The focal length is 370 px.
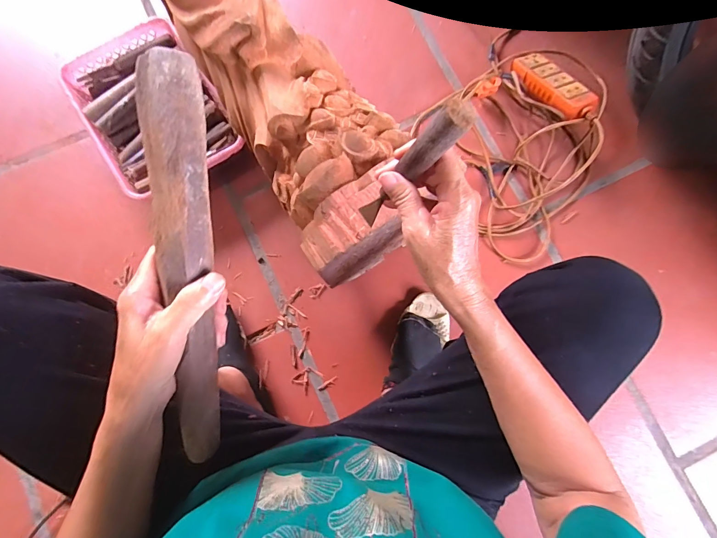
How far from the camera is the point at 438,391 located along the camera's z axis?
403 mm

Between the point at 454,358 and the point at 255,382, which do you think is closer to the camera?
the point at 454,358

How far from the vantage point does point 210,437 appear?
33.4 centimetres

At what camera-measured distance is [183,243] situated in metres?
0.281

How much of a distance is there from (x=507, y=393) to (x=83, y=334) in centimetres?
37.8

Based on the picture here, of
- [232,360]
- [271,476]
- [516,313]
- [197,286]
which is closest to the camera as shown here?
[197,286]

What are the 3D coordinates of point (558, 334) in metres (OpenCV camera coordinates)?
(0.187, 0.061, 0.341)

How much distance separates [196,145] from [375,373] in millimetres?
495

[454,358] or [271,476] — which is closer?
[271,476]

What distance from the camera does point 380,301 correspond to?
695mm

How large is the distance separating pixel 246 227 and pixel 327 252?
1.172 feet

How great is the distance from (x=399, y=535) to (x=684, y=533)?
2.489 feet

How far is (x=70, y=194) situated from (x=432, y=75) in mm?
749

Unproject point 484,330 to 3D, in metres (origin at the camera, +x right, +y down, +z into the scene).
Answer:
(0.105, 0.052, 0.306)

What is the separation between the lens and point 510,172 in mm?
738

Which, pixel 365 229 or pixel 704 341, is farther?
pixel 704 341

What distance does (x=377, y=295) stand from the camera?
2.290 ft

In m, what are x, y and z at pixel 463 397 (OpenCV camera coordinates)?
(0.112, 0.137, 0.390)

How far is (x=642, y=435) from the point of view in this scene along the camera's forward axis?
66.8 cm

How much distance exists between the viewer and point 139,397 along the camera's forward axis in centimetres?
28.0

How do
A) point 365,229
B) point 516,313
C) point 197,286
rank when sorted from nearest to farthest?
point 197,286
point 516,313
point 365,229

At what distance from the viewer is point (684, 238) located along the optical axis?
0.690 meters

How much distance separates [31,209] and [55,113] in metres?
0.198
